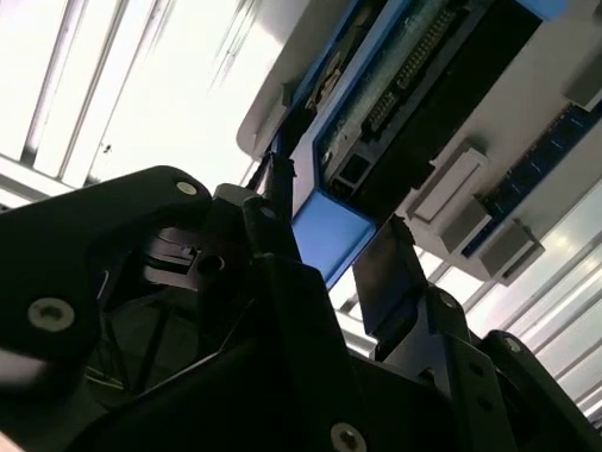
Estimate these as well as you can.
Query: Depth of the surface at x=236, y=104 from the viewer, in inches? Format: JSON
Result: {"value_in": 11.1}
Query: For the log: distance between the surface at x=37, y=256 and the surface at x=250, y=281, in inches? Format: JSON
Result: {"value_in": 1.5}
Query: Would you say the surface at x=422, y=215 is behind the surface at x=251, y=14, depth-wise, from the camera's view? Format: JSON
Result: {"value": true}
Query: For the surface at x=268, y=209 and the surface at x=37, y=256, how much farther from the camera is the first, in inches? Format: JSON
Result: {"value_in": 1.8}
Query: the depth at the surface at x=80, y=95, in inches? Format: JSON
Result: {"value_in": 10.9}
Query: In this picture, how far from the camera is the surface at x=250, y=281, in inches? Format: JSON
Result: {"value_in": 3.7}
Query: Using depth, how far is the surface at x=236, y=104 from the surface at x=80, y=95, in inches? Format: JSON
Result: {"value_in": 3.6}
